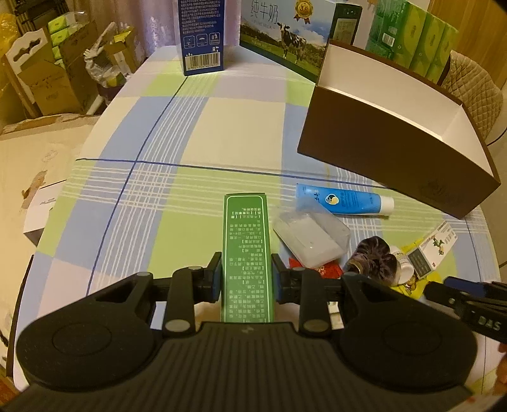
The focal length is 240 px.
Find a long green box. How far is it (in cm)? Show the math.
Location: (247, 288)
Edges: (222, 257), (270, 257)
Size in the image = 270 − 222 = 48 px
True size ≈ 2.7 cm
Depth = focal length × true size / size in the image = 240 × 2.7 / 48 = 13.5 cm
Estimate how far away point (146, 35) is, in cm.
117.8
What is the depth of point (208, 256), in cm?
26.2
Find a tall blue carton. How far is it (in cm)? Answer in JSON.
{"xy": [199, 22], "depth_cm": 36.2}
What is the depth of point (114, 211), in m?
0.284
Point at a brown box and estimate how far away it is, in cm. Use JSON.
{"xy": [377, 120], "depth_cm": 25.0}
